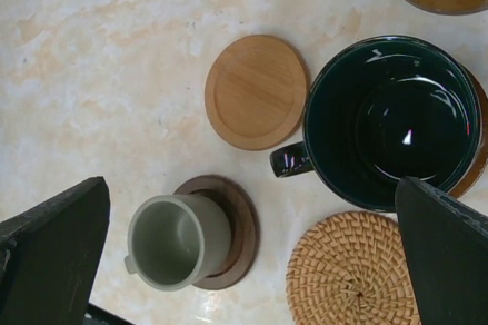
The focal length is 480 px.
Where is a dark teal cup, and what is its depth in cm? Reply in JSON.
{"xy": [394, 116], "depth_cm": 32.2}
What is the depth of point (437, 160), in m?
0.31
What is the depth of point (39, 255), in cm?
10.0
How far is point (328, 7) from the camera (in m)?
0.36
